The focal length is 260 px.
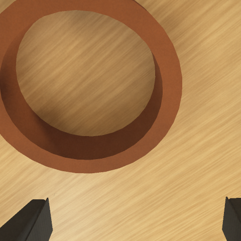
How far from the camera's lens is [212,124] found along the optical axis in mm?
165

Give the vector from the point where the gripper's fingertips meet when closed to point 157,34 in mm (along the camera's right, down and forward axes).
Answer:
(9, -79, -4)

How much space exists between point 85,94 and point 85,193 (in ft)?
0.252

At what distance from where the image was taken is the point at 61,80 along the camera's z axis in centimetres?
14.8

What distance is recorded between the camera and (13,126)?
0.133 m

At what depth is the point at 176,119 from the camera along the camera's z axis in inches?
6.39

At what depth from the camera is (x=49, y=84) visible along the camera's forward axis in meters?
0.148

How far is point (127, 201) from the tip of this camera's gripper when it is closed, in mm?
80

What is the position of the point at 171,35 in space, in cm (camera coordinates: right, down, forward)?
(2.7, -4.5, 13.8)

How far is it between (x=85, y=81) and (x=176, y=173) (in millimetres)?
90

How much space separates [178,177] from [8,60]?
0.130 meters

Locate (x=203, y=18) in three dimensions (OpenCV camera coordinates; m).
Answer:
(0.043, -0.052, 0.134)

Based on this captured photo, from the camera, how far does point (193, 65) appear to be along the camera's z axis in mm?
146

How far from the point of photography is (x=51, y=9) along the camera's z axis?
0.108 meters

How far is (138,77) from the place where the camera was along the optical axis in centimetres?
14.8

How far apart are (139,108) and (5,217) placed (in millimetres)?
129

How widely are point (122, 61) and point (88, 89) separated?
0.025 meters

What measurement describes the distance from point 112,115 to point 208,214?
0.383 ft

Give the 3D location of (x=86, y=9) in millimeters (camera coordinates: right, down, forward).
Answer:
(-14, -45, 108)

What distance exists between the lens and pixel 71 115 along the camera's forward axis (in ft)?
0.520

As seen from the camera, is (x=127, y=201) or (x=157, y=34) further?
(x=127, y=201)
